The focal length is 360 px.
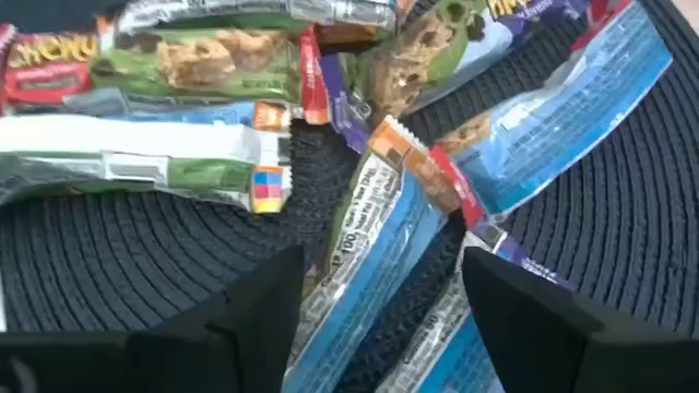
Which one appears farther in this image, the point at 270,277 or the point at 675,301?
the point at 675,301

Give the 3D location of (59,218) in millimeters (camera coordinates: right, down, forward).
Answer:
(-109, 7, 132)

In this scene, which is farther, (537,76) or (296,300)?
(537,76)

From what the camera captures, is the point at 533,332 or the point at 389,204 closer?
the point at 533,332

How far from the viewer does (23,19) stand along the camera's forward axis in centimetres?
15.8

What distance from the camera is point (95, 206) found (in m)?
0.134

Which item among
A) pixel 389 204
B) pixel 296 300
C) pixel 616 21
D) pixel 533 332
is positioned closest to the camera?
pixel 533 332

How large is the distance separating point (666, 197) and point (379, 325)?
0.128 metres

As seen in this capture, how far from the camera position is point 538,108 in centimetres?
12.7

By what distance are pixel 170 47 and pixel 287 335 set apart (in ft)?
0.376

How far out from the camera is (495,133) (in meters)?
0.127

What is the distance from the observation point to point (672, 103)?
0.508ft

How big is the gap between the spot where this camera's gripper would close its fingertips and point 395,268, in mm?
7

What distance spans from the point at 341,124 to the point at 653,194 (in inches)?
5.09

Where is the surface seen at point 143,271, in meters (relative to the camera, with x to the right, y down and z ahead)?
(-0.076, 0.026, 0.128)

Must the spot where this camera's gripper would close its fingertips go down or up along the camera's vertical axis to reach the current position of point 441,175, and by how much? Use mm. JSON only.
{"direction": "up", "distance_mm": 27}

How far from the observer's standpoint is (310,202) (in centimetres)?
13.7

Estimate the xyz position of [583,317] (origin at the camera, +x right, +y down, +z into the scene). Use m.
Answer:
(0.042, 0.021, 0.063)

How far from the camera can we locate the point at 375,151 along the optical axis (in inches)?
4.98

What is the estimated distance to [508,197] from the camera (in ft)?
0.415

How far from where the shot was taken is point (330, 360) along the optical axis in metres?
0.104

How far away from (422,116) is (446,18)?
0.132 ft

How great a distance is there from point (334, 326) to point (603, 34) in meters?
0.151

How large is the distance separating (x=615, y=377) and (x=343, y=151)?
110mm

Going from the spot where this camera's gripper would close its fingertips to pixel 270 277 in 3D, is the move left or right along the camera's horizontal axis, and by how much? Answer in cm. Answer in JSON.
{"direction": "left", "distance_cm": 2.9}

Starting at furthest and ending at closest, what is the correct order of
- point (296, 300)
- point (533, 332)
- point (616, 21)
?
point (616, 21) > point (296, 300) > point (533, 332)

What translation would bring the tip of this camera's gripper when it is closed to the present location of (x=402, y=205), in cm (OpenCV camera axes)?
(0.7, -1.6, 1.1)
